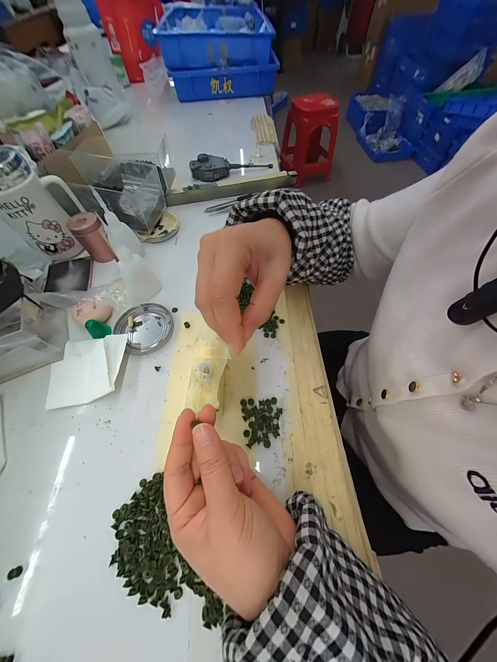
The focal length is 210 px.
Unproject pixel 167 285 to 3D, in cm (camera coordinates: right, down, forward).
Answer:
(-12.8, -7.2, 33.9)

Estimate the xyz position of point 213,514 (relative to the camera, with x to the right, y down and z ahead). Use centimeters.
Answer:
(-2.1, 11.2, 13.1)

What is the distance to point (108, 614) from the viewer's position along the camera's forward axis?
0.568ft

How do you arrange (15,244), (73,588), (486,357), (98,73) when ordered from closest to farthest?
1. (486,357)
2. (73,588)
3. (15,244)
4. (98,73)

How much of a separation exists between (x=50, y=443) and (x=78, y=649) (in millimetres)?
168

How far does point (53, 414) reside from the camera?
25.3cm

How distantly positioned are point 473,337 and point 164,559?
31.3 cm

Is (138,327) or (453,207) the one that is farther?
(138,327)

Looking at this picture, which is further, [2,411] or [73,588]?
[2,411]

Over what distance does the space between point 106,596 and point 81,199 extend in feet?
1.639

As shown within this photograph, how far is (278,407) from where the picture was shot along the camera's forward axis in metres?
0.250

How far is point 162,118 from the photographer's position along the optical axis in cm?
77.5

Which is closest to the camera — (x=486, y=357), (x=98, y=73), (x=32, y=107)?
(x=486, y=357)

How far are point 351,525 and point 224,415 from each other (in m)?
0.155

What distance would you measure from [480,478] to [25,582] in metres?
0.368

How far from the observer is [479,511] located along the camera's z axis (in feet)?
0.481

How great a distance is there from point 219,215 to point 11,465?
18.49 inches

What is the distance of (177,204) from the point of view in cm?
45.1

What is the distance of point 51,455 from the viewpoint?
0.766 feet

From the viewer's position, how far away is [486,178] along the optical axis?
0.173 m

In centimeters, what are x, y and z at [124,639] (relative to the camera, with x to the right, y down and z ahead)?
(-9.7, 24.2, 16.8)

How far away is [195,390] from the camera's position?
230 mm

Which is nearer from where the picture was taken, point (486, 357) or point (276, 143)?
point (486, 357)
